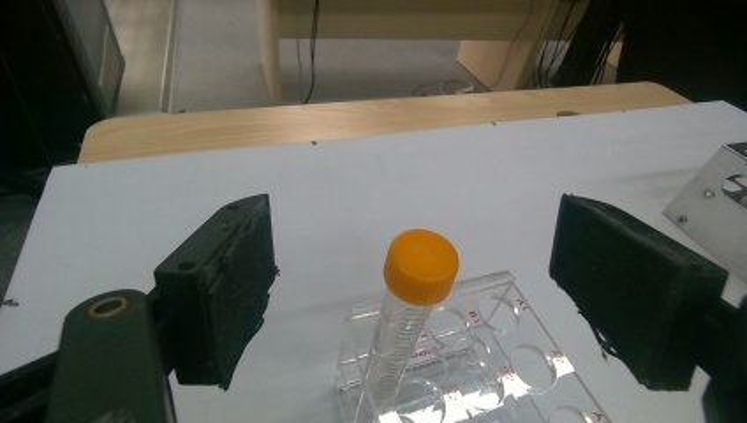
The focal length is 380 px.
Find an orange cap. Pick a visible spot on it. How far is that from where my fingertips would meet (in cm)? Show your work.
Where the fingertips would meet: pixel (407, 218), depth ≈ 11.2 cm
Orange cap: pixel (421, 267), depth ≈ 10.7 cm
Forward = object depth - fingertip depth = 10.7 - 11.2 = -0.5 cm
Right of the fingertips ≈ 0.4 cm
Down from the fingertips ≈ 1.3 cm
Total distance = √(forward² + right² + down²) = √((-0.5)² + 0.4² + 1.3²) = 1.4 cm
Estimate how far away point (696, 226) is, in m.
0.313
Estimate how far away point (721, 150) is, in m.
0.291
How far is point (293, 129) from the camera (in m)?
0.397
